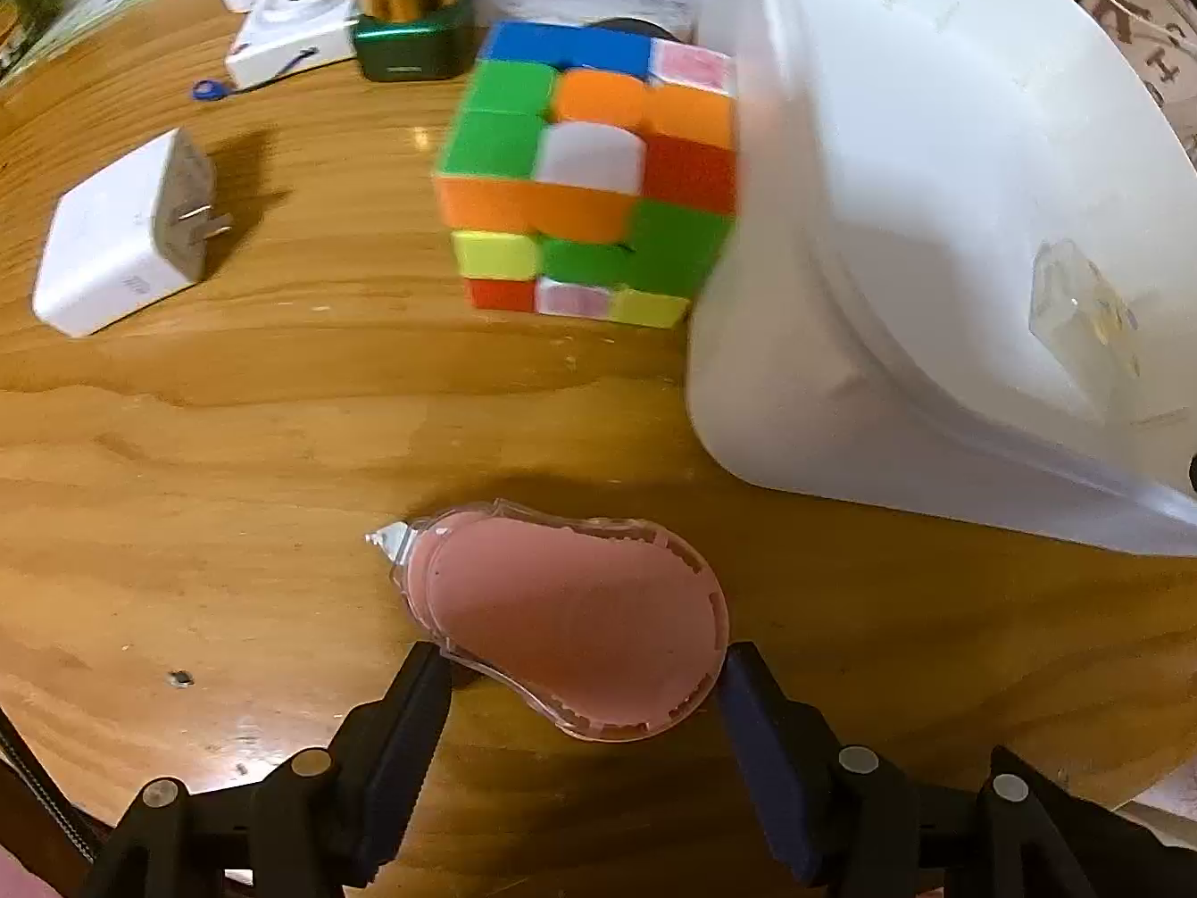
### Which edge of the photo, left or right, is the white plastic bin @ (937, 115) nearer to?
right

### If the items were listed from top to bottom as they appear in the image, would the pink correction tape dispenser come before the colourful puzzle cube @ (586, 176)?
no

